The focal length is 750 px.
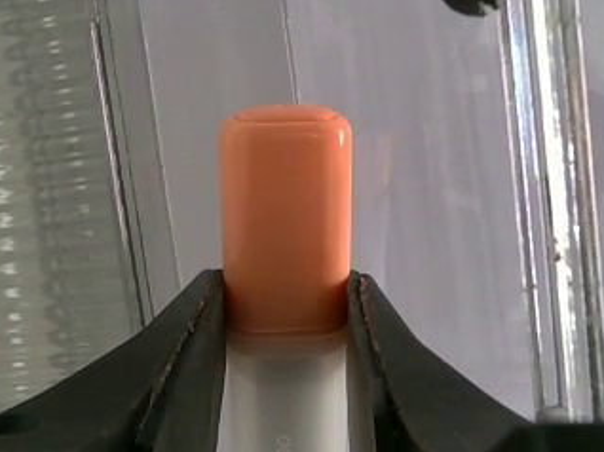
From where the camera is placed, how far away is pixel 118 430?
0.074 metres

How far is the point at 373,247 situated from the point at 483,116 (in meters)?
0.076

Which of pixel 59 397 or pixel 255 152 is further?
pixel 255 152

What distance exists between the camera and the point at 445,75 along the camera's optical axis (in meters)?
0.325

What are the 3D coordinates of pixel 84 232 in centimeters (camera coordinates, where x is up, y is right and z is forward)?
(-0.1, -4.4, 15.2)

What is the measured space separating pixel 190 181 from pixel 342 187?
0.181 metres

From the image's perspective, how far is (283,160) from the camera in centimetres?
12.9

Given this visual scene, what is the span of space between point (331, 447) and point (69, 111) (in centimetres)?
8.6

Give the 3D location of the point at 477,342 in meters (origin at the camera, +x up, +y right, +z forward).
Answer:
(-0.052, 0.078, 0.330)

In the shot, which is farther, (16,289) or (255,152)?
(16,289)

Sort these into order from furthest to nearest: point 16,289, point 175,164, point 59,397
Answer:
point 175,164 → point 16,289 → point 59,397

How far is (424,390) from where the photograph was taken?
0.088 meters

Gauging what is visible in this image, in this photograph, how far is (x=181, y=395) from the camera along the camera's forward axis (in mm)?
93

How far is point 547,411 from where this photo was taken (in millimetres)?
323

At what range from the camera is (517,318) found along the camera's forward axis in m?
0.327

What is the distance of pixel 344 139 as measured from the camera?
0.132 meters

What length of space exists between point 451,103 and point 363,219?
6.4 centimetres

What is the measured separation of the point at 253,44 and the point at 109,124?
0.172 meters

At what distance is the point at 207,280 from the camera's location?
137 mm

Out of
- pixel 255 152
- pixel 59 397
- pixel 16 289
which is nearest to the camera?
pixel 59 397

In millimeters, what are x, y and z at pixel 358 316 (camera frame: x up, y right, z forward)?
(-14, 9, 119)

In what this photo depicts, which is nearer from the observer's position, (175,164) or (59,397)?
(59,397)

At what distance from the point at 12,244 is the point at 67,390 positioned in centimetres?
7.5
